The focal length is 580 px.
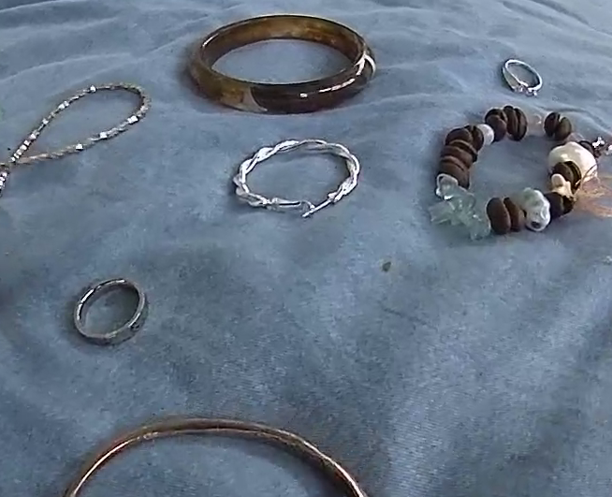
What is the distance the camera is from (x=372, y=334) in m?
0.135

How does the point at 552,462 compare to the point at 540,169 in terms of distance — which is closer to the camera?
the point at 552,462

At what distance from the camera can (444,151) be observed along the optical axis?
18.6 centimetres

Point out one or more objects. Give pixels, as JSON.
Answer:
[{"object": "small grey ring", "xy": [110, 311]}, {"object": "twisted silver hoop", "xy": [298, 177]}, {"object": "dark brown bangle", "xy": [279, 64]}, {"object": "beaded bracelet", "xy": [528, 172]}]

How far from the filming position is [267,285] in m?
0.148

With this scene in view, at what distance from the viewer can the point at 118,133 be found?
0.661ft

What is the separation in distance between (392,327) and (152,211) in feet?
0.265

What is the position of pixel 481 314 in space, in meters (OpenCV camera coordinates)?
(0.044, 0.015, 0.138)

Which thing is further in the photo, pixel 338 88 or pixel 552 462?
pixel 338 88

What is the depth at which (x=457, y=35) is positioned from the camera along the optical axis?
0.267 m

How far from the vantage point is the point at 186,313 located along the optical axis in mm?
142

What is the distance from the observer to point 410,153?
0.618ft

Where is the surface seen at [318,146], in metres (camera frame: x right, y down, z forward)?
(0.005, -0.034, 0.192)

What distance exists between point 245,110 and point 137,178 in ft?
0.169

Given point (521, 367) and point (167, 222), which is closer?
point (521, 367)

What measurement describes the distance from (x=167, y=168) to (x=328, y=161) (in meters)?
0.052

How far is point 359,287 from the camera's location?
146mm

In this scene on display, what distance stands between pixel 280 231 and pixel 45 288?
68mm
